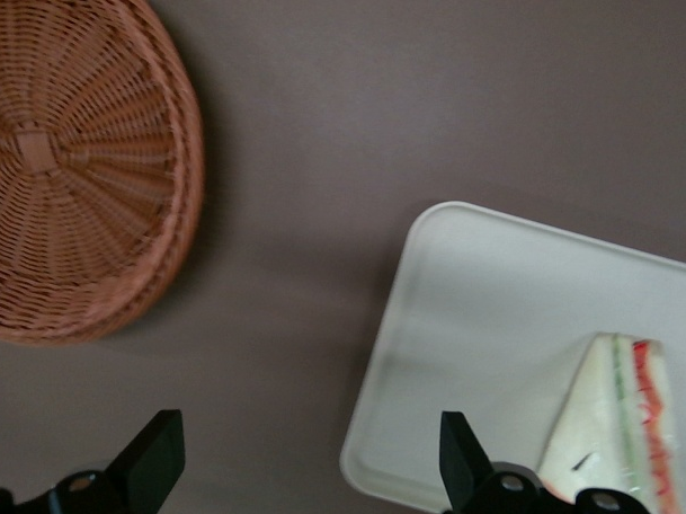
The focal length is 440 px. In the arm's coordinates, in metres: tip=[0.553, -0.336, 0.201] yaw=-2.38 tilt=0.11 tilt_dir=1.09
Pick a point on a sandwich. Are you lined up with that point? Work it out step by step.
Sandwich: pixel (615, 417)
Spot straight below the gripper: (355, 292)
Gap right in the picture ≈ 0.199 m
Gap up in the picture ≈ -0.089 m
Picture right, in the arm's axes = (cos(yaw), sin(yaw)) = (cos(-2.38), sin(-2.38)) = (-0.724, -0.690)
Picture up, in the arm's axes = (-sin(yaw), cos(yaw)) = (0.690, -0.724)
Move = gap right × picture right + gap up × picture up = 0.199 × (-0.724, -0.690) + (-0.089) × (0.690, -0.724) = (-0.205, -0.073) m
Target = tip + move = (0.553, -0.336) + (-0.205, -0.073) = (0.348, -0.409) m
Distance to move = √((-0.205)² + (-0.073)²) = 0.218 m
Lined up (within 0.02 m)? 0.218 ≥ 0.02, so no
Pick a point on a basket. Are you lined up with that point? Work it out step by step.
Basket: pixel (64, 182)
Spot straight below the gripper: (355, 292)
Gap right in the picture ≈ -0.228 m
Gap up in the picture ≈ 0.091 m
Picture right, in the arm's axes = (cos(yaw), sin(yaw)) = (cos(-2.38), sin(-2.38)) = (-0.724, -0.690)
Picture up, in the arm's axes = (-sin(yaw), cos(yaw)) = (0.690, -0.724)
Move = gap right × picture right + gap up × picture up = -0.228 × (-0.724, -0.690) + 0.091 × (0.690, -0.724) = (0.228, 0.091) m
Target = tip + move = (0.553, -0.336) + (0.228, 0.091) = (0.781, -0.245) m
Distance to move = √(0.228² + 0.091²) = 0.245 m
Lined up (within 0.02 m)? 0.245 ≥ 0.02, so no
